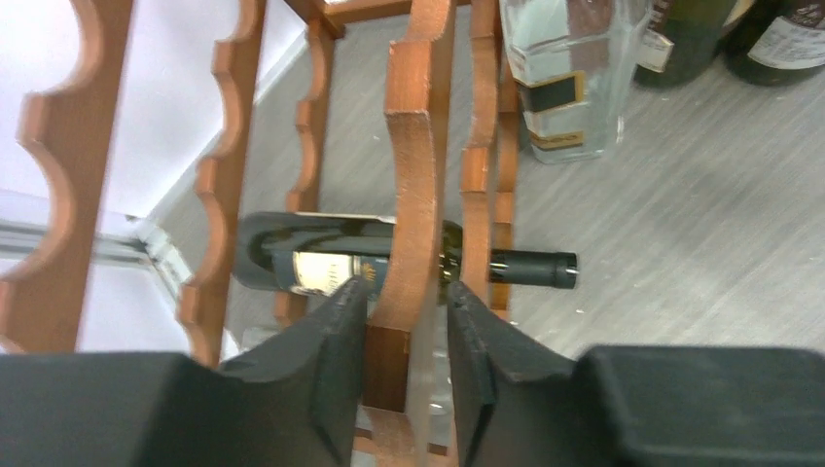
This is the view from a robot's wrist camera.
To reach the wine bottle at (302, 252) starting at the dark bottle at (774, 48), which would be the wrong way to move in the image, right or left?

right

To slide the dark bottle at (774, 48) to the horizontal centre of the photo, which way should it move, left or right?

left

